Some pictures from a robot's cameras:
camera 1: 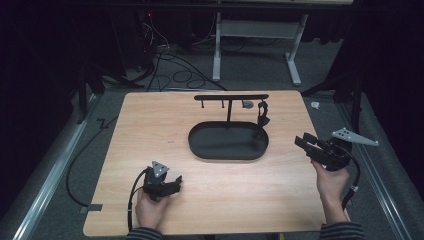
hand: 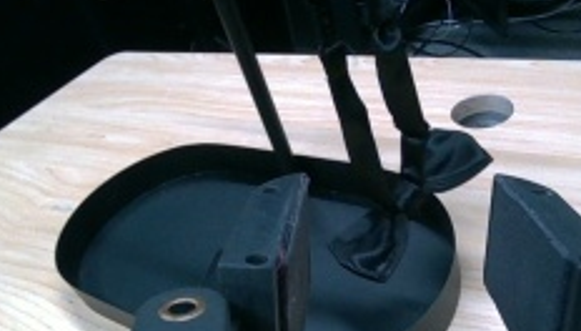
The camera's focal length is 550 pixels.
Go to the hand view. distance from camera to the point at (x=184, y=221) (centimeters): 42.4
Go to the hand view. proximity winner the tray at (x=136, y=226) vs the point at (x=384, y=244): point at (x=384, y=244)
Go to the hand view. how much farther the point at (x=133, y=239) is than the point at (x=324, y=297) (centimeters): 10.6
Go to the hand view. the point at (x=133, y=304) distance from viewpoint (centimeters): 36.9
